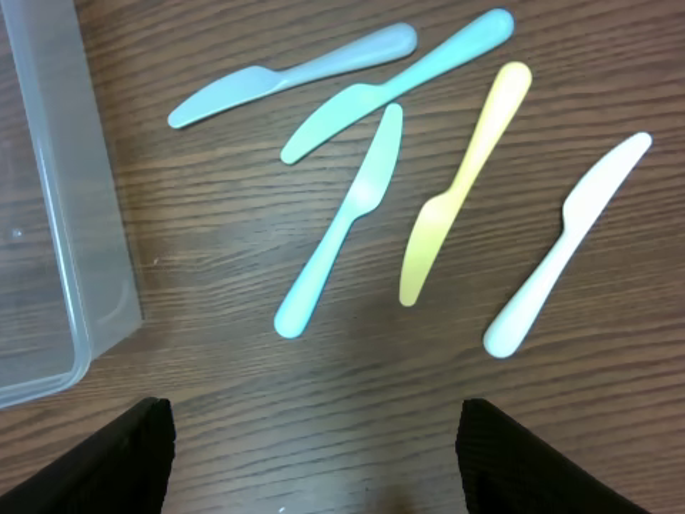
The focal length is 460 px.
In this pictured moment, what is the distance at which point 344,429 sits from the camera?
12.87 inches

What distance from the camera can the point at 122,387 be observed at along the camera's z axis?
0.325 m

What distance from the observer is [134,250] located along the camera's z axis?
0.319 meters

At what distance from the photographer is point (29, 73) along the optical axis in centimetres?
21.4

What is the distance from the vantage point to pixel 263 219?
1.044 ft

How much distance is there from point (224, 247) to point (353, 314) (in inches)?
3.97

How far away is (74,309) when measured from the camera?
0.722ft

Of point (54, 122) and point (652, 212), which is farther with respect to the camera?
point (652, 212)

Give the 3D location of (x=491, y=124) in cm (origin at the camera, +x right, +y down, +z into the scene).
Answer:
(9.7, -8.6, 30.9)

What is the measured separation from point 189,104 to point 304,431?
9.52 inches

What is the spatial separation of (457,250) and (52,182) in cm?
24.5

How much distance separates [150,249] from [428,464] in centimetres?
24.8

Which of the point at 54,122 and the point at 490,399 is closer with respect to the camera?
the point at 54,122

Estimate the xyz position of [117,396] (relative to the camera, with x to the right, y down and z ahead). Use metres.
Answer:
(-0.164, 0.102, 0.326)

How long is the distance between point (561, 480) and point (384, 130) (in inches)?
10.78

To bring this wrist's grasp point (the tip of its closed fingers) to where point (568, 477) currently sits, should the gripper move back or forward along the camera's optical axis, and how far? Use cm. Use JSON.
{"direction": "back", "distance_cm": 3.0}

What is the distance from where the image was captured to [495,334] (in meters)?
0.317

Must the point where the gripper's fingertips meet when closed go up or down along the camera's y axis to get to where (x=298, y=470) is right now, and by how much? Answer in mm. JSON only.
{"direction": "down", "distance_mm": 118}

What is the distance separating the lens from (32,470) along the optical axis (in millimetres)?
329

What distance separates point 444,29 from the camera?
31.1cm

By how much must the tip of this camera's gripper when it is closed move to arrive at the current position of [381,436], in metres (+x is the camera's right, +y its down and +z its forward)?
(0.035, 0.091, 0.232)

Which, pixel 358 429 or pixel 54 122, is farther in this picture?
pixel 358 429

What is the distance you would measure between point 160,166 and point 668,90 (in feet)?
1.119

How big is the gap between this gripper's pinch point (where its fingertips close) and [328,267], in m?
0.223

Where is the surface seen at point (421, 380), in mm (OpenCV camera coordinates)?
(54, 85, 325)
